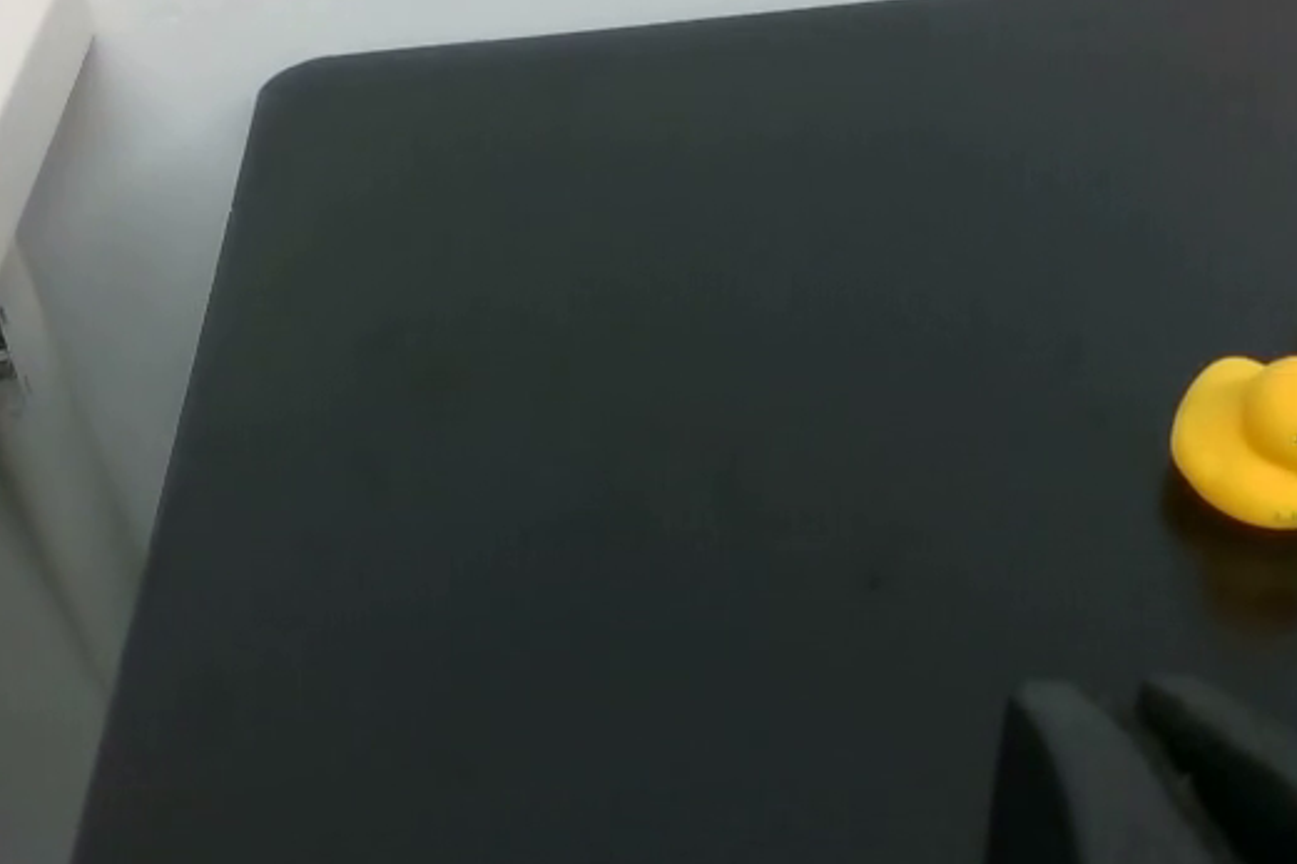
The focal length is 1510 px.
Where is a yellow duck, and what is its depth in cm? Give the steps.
Location: (1258, 439)
Edges: (1248, 359), (1248, 521)
Apparent size = 521 - 359 = 162 px
Real size ≈ 4.3 cm
Depth = focal length · real size / apparent size = 1510 · 4.3 / 162 = 40.1 cm
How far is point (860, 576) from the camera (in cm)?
39.6
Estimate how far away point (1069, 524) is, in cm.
40.2
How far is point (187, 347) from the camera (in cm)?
78.5
